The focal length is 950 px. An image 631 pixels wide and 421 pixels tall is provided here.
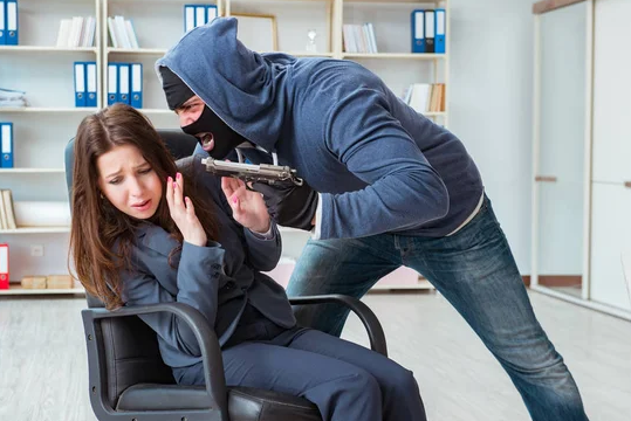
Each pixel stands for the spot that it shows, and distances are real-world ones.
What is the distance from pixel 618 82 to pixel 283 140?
3.91 meters

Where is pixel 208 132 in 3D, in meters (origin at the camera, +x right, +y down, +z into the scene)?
(-0.21, -0.15, 1.84)

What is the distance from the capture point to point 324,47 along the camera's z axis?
20.7ft

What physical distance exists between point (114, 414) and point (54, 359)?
8.07 ft

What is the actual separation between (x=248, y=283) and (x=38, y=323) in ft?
11.0

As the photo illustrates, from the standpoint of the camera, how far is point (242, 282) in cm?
197

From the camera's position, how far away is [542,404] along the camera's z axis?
2094 mm

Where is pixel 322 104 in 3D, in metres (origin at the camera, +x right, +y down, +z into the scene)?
(0.01, -0.19, 1.70)

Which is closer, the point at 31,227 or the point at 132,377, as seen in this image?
the point at 132,377

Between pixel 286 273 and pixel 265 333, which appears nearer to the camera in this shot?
pixel 265 333

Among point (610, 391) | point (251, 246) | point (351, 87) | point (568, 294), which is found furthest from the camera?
point (568, 294)

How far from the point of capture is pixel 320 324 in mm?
2170

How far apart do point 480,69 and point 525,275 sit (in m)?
1.45

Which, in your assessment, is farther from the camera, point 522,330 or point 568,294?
point 568,294

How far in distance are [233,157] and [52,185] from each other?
14.4ft

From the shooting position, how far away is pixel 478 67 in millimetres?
6438

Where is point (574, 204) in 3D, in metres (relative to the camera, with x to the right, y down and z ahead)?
(1.60, -0.04, 5.84)

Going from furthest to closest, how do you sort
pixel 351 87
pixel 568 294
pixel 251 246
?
pixel 568 294 → pixel 251 246 → pixel 351 87

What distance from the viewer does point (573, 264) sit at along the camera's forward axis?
5.91 metres

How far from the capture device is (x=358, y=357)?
184cm

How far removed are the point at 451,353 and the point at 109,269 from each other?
261cm

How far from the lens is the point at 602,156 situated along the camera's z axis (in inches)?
215

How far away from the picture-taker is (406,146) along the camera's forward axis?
5.32 ft
